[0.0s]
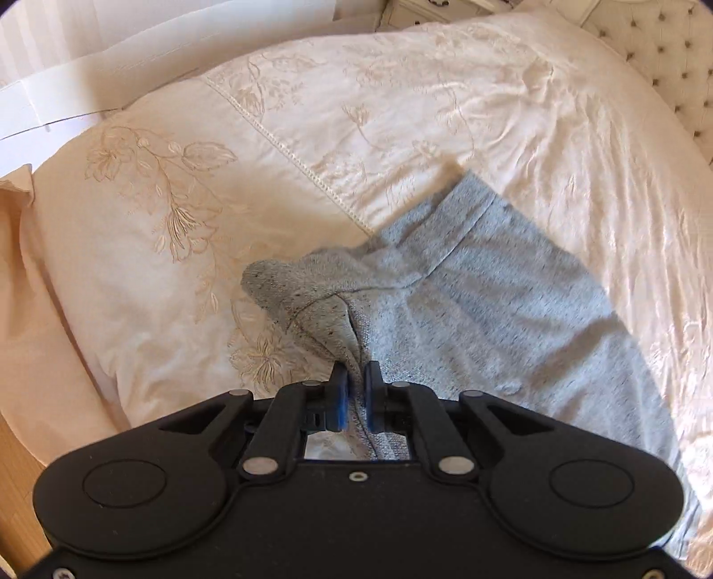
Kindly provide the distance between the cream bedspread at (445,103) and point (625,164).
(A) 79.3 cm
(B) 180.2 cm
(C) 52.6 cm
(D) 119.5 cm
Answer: (C)
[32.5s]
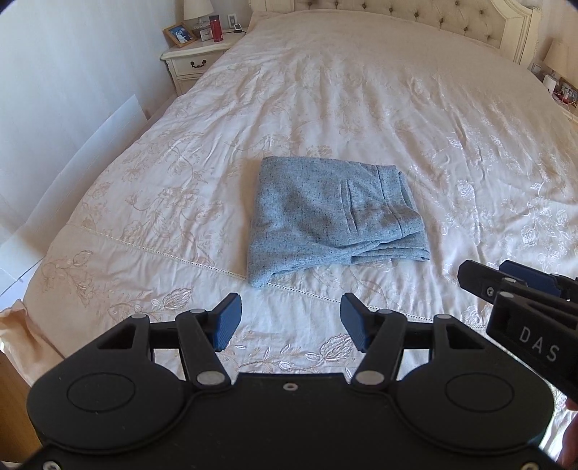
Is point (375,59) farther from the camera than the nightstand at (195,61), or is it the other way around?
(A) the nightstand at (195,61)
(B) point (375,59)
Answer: (A)
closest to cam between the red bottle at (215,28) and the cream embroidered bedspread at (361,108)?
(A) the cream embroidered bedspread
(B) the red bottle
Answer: (A)
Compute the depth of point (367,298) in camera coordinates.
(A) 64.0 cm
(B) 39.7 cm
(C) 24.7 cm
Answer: (B)
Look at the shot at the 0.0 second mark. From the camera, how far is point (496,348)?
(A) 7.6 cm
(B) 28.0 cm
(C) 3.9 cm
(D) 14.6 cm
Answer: (B)
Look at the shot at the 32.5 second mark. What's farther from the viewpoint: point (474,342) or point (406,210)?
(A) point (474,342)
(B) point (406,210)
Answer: (B)
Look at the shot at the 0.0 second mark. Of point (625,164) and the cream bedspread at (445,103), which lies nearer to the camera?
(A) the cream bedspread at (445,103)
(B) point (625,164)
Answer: (A)
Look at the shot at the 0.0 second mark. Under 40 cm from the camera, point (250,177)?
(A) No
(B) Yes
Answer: (B)
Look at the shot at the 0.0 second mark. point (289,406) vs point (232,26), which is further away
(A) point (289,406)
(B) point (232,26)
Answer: (B)
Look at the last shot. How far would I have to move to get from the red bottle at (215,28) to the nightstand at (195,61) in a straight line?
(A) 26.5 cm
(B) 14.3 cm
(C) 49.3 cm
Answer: (A)
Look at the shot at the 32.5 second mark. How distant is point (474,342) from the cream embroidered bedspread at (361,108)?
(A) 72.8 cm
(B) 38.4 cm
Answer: (A)
